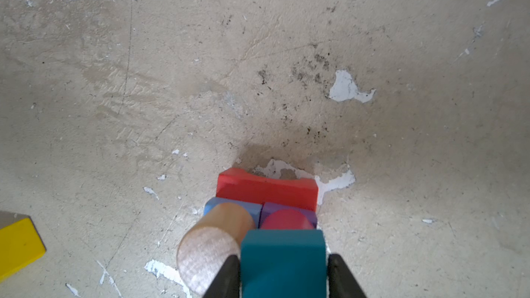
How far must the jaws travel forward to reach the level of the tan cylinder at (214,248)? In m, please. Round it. approximately 0.01 meters
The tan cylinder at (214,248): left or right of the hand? left
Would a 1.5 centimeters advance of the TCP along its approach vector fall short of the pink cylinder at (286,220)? yes
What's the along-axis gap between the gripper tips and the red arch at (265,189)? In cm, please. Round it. approximately 5 centimeters
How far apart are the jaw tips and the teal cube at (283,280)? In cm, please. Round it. approximately 1 centimeter
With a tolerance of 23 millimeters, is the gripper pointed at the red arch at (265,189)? yes
